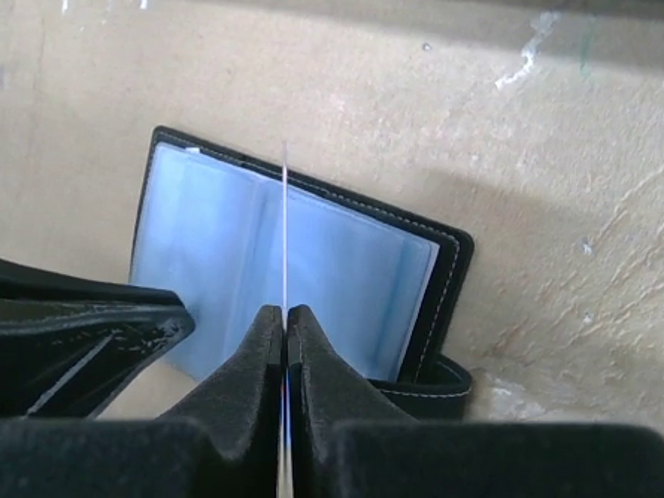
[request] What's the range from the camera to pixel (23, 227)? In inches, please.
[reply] Approx. 13.9 inches
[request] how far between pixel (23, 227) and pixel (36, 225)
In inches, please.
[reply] Approx. 0.7 inches
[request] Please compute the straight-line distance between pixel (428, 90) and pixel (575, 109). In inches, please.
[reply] Approx. 1.8 inches
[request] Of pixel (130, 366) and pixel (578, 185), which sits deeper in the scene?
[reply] Pixel (130, 366)
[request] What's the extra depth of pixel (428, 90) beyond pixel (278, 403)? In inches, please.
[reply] Approx. 4.2 inches
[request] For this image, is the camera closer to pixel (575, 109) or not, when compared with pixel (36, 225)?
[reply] Yes
